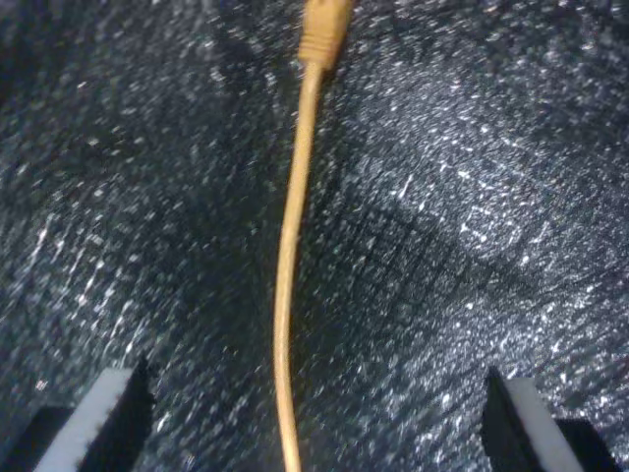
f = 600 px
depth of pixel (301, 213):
23.2 cm.
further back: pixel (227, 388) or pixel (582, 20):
Pixel (227, 388).
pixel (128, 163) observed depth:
23.7 cm.
